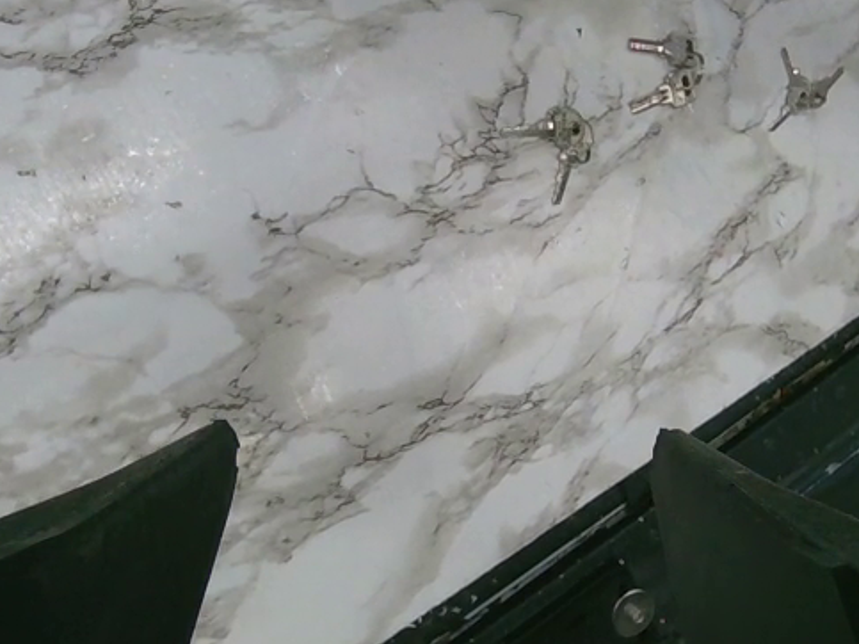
Only counting the approach direction, the small metal key at [806, 95] is forward of the fingertip plane by 0.30 m.
To be in line with the small metal key at [806, 95], the fingertips should slide 0.20 m right.
